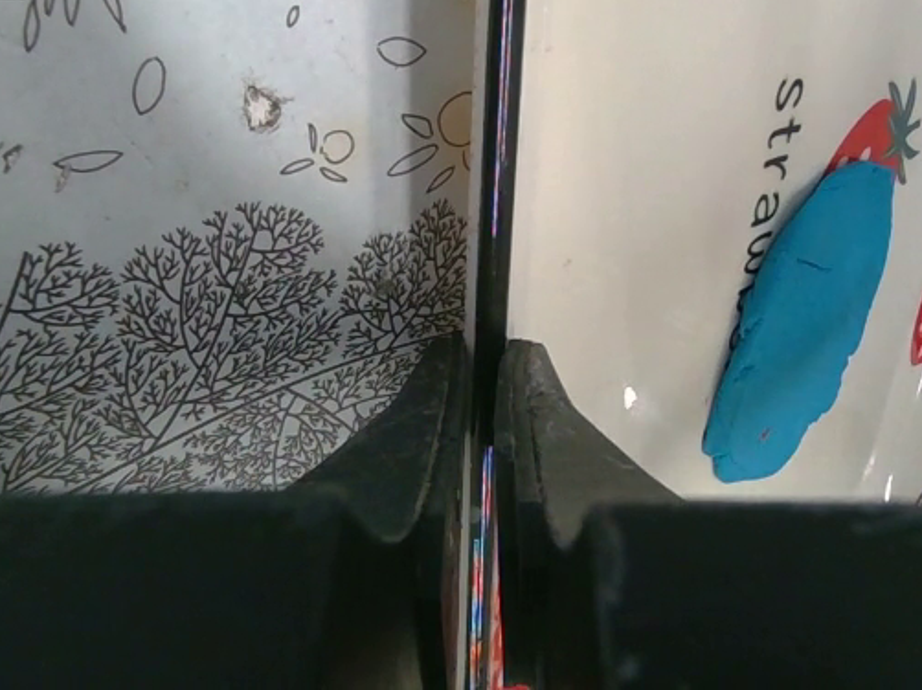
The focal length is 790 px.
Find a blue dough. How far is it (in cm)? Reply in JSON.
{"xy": [820, 276], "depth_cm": 23.0}
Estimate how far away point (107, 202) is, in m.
0.104
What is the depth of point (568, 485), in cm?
7.8
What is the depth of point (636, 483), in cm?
8.0
